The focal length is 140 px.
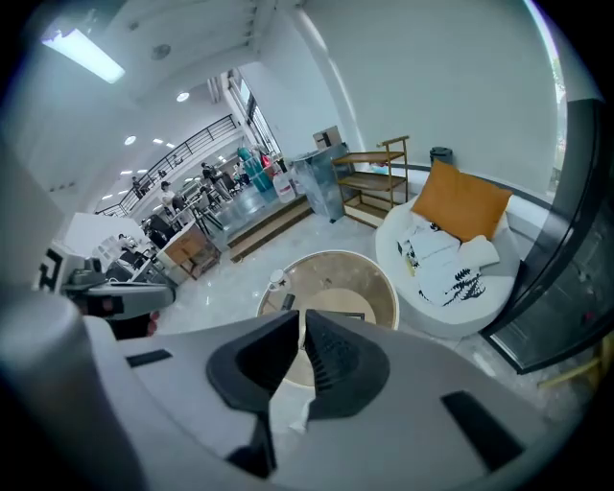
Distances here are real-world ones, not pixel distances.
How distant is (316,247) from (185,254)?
6.606 feet

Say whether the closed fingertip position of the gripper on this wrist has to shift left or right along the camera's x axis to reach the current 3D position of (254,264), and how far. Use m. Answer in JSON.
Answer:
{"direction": "left", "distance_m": 0.651}

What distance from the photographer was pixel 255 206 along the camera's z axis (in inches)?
111.48

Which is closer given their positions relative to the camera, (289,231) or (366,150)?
(366,150)

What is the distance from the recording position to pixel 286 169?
8.317ft

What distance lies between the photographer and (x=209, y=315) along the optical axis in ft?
4.484

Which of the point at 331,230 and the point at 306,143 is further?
the point at 306,143

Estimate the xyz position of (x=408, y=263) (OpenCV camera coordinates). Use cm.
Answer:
(63.9, 14.3, 80.0)

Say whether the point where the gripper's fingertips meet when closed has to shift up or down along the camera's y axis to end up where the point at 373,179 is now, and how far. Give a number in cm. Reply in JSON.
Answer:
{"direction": "up", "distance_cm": 61.7}

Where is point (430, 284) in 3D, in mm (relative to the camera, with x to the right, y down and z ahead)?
(683, 242, 642)

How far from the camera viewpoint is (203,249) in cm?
207.0

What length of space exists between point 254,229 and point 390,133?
214.3cm

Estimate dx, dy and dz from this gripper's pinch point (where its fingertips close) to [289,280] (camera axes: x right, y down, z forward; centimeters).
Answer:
(-7.5, 13.3, 55.2)

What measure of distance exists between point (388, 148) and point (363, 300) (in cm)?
96.9

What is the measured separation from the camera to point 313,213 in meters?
2.123

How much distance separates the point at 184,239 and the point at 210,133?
6.084 metres

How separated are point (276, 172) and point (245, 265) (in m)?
1.509

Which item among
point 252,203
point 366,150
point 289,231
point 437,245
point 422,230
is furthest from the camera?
point 252,203

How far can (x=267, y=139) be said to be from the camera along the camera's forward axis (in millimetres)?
4313

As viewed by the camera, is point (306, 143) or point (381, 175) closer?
point (381, 175)

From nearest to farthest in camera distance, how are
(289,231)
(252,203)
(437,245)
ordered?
(437,245)
(289,231)
(252,203)

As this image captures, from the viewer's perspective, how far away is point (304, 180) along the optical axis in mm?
1707

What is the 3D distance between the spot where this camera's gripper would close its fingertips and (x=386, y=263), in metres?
0.883

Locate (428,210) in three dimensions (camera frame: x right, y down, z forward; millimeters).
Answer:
(804, -200, 785)

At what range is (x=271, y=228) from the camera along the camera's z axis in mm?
2092

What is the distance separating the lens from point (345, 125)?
129.4 cm

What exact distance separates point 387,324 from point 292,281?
51.1 centimetres
